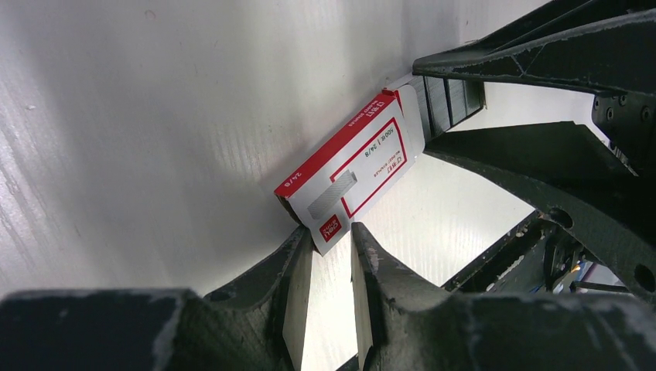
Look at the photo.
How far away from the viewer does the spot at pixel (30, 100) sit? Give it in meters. It's roughly 0.084 m from the lens.
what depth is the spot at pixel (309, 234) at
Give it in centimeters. That's 13.8 cm.
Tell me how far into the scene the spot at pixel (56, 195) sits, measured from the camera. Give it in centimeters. About 9.2 cm from the camera.
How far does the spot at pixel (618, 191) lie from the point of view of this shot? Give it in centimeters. About 11.3 cm from the camera.
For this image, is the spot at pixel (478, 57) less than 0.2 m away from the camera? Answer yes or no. yes
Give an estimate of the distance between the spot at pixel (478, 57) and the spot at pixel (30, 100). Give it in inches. roughly 5.7 in
